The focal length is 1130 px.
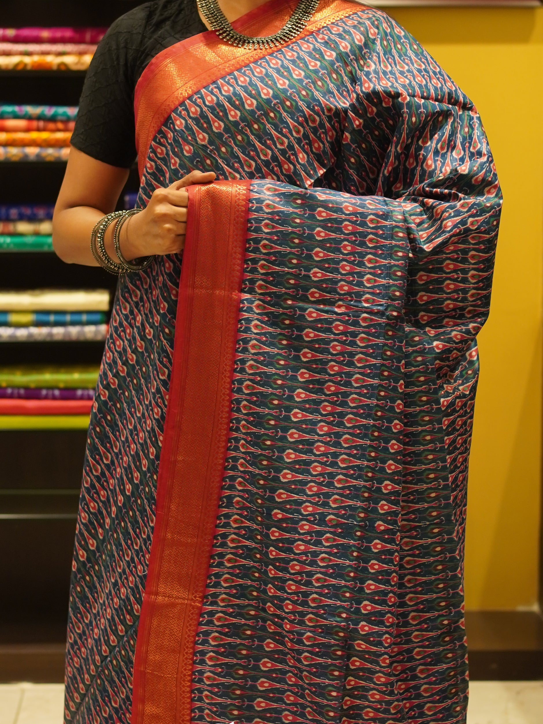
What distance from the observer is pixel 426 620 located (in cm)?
139

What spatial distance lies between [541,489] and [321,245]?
1.81 meters

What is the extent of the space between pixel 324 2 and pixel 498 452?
5.63ft

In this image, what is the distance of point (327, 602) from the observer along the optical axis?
1315 millimetres

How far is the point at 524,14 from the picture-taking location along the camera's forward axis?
2.77 m

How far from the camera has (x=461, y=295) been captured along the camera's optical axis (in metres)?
1.36

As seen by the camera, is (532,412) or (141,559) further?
(532,412)

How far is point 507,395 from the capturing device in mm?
2909

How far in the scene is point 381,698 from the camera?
4.41 feet

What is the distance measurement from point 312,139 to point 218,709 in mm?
696

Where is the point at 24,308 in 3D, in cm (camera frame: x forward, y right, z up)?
(275, -61, 13)

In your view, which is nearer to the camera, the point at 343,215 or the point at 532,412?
the point at 343,215

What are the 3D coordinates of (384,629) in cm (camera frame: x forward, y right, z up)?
(133, 13, -31)

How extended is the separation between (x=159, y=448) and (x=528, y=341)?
171cm

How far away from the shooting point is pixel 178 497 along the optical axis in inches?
53.2

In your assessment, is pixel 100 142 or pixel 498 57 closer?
pixel 100 142

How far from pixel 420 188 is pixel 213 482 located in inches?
16.9

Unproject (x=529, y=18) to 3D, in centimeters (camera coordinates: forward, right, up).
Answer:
(277, 64, 85)

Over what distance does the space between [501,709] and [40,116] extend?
1746 millimetres

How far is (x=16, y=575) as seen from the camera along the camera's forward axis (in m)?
3.10

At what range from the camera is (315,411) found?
52.1 inches
